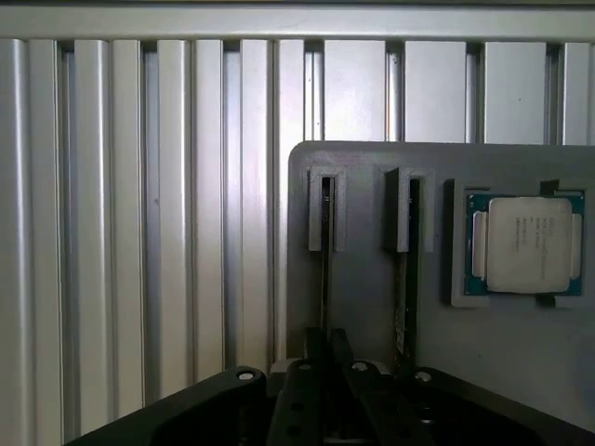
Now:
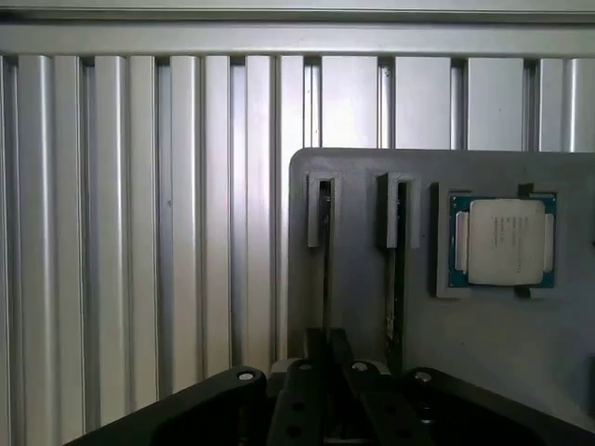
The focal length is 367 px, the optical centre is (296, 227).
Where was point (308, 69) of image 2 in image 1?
[309, 55]
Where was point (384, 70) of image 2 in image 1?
[392, 56]
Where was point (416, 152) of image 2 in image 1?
[428, 146]
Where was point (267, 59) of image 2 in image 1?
[264, 43]
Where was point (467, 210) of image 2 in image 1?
[485, 209]
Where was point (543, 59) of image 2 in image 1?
[567, 44]
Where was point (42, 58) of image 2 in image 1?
[16, 41]
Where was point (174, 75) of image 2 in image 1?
[161, 61]
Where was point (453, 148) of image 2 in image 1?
[468, 141]
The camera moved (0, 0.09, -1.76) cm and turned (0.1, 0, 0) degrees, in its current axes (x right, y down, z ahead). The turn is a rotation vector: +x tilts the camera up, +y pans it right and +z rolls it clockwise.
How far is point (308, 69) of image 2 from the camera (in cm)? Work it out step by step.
Same point in image 1: (309, 55)
Lens distortion: small
Without the rotation = (309, 55) rotated by (-0.1, 0, 0) degrees = (309, 56)
Parallax in y = 56 − 69 = -13 px
Pixels from centre = 56 − 227 = -171 px
Depth = (focal length × move down − pixels from centre × move ahead) / parallax = (367 × 0.09 − (-171) × (-1.76)) / (-13) = (33.03 − 300.96) / (-13) = -267.93 / (-13) = 20.6 cm
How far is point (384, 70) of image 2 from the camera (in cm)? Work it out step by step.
Same point in image 1: (392, 56)
Lens distortion: small
Without the rotation = (392, 56) rotated by (-0.1, 0, 0) degrees = (392, 57)
Parallax in y = 57 − 70 = -13 px
Pixels from centre = 57 − 227 = -170 px
Depth = (focal length × move down − pixels from centre × move ahead) / parallax = (367 × 0.09 − (-170) × (-1.76)) / (-13) = (33.03 − 299.2) / (-13) = -266.17 / (-13) = 20.5 cm
